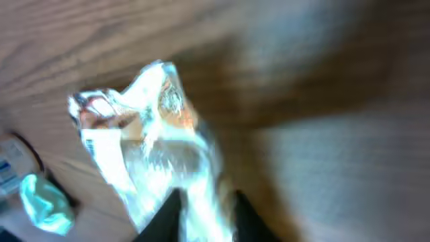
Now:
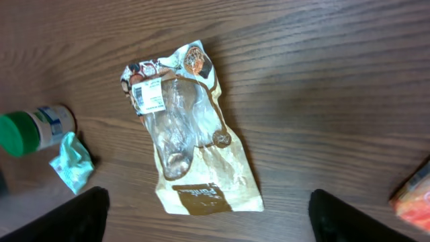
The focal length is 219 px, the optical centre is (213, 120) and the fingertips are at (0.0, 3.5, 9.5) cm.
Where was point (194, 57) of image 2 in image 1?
[176, 95]
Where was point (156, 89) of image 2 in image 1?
[116, 152]
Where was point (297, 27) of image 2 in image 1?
out of view
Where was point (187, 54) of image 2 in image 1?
[163, 91]
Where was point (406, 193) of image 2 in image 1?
out of view
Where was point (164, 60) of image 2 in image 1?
[121, 96]
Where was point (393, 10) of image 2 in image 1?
out of view
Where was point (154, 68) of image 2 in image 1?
[110, 106]
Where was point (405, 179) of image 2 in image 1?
out of view
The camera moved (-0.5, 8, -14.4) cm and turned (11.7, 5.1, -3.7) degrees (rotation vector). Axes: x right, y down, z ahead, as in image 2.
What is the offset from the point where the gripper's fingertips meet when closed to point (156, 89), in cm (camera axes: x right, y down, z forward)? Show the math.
In image 1: (116, 152)
Lens distortion: small
Corrected for the turn = (116, 152) rotated by (-11.7, -5.1, 3.7) degrees = (82, 195)
Disparity in y = 195 − 89 = 106 px
Pixels from centre = 195 − 120 = 75 px
Depth = (focal length × move down − pixels from centre × move ahead) ÷ disparity = (219 × 8 − 75 × (-14.4)) ÷ 106 = (1752 − (-1080)) ÷ 106 = 2832 ÷ 106 = 26.7 cm
Right of the camera = (x − centre x) × depth ÷ focal length = (156 − 213) × 26.7 ÷ 219 = -6.9 cm
Down from the camera = (y − centre y) × depth ÷ focal length = (89 − 120) × 26.7 ÷ 219 = -3.8 cm
Offset = (right, down, depth) − fingertips = (-6.9, -3.8, 26.7) − (0.0, 3.5, 9.5) = (-6.9, -7.3, 17.2) cm
Between the fingers? no
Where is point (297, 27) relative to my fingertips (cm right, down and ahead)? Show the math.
In image 1: out of view, so can't triangulate
Estimated depth ≈ 21.4 cm
Right of the camera ≈ 8.4 cm
Down from the camera ≈ -9.1 cm
Offset = (right, down, depth) − fingertips = (8.4, -9.1, 21.4) − (0.0, 3.5, 9.5) = (8.4, -12.6, 11.9) cm
Between the fingers? no
